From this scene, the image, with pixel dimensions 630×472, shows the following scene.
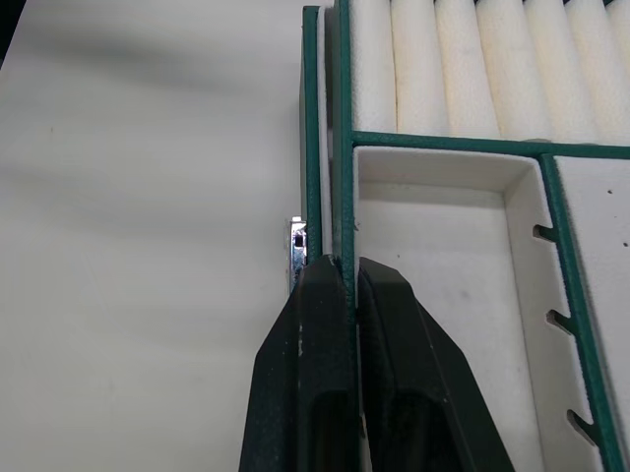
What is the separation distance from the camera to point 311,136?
11.2 centimetres

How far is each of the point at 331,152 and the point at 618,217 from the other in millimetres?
80

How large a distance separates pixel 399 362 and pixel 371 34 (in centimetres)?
10.4

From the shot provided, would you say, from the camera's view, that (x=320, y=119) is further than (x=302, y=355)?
Yes

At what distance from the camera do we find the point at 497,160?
0.112 m

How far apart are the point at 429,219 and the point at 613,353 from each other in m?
0.056

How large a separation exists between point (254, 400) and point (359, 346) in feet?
0.083

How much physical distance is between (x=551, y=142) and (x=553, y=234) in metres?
0.031

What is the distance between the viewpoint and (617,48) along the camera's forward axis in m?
0.135

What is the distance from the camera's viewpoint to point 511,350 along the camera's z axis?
107 millimetres

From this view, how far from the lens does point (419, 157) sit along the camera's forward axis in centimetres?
10.9

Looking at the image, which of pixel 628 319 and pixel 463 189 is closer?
pixel 628 319

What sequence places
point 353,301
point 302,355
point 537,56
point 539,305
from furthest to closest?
1. point 537,56
2. point 539,305
3. point 353,301
4. point 302,355

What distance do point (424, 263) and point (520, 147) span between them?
44mm

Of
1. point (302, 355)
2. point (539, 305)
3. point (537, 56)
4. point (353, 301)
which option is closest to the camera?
point (302, 355)

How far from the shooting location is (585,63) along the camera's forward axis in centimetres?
13.2

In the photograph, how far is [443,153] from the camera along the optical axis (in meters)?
0.108

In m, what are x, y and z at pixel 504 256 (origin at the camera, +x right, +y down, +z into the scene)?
(0.059, 0.007, 0.118)

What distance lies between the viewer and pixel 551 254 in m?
0.102

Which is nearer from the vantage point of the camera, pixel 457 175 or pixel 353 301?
pixel 353 301

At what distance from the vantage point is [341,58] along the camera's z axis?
112 mm

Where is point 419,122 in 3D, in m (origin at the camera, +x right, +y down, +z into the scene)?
(0.031, -0.033, 0.113)

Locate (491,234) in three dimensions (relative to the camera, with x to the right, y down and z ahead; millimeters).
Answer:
(56, 0, 120)
